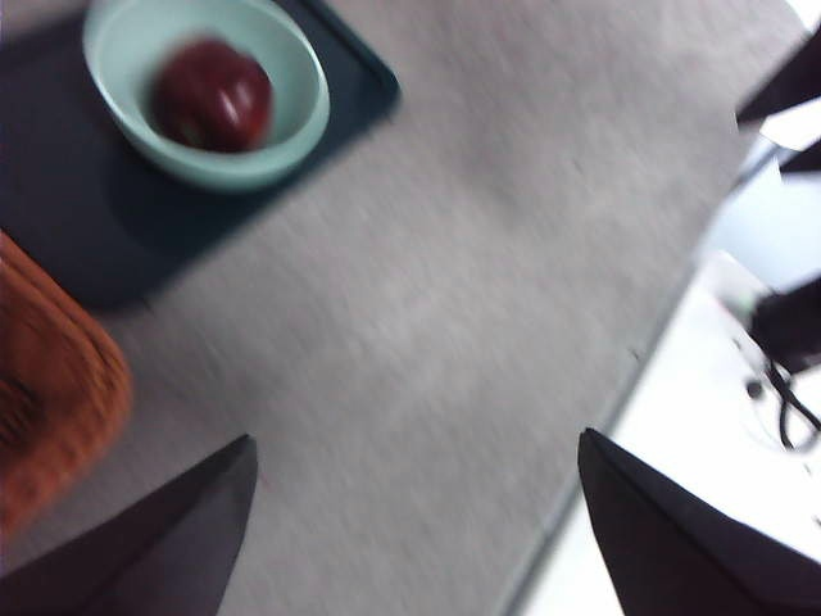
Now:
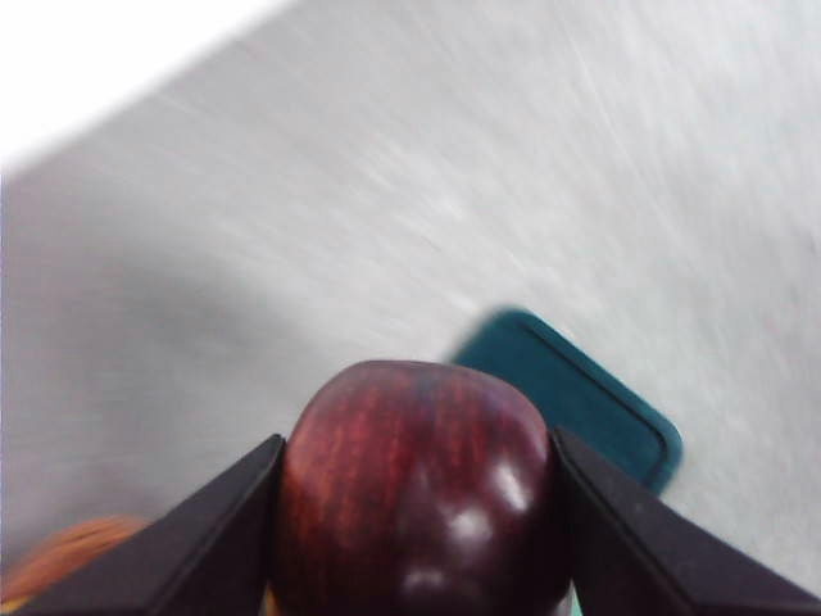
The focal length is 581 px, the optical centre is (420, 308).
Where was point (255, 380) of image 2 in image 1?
out of view
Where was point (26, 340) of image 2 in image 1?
out of view
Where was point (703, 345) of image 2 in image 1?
[443, 40]
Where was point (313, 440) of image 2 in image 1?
moved
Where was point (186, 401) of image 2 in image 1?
out of view
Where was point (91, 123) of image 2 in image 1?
out of view
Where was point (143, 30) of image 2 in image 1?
out of view
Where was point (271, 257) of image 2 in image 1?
out of view
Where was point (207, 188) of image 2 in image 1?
out of view
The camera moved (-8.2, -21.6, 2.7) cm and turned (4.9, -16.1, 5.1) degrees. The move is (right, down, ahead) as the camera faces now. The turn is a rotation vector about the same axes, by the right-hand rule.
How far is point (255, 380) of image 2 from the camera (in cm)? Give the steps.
Same point in image 1: out of view, so can't triangulate
Estimated depth ≈ 40.6 cm
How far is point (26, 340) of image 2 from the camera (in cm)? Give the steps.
Same point in image 1: out of view, so can't triangulate
Estimated depth ≈ 40.4 cm
